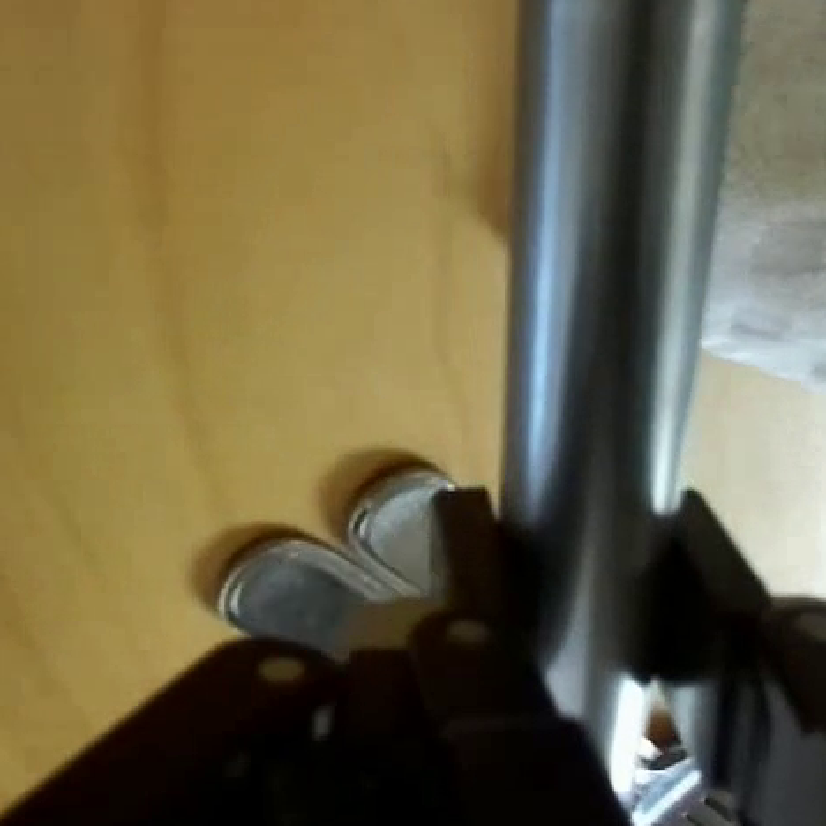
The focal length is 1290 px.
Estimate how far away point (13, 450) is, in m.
0.213
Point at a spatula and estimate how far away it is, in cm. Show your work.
Location: (623, 217)
Edge pixels: (513, 288), (705, 298)
Apparent span = sqrt((705 - 513)^2 + (298 - 288)^2) = 192 px
Physical span: about 1.9 cm
Depth = focal length * physical span / apparent span = 1290 * 1.9 / 192 = 12.8 cm
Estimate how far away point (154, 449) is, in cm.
22.1
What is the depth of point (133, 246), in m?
0.198
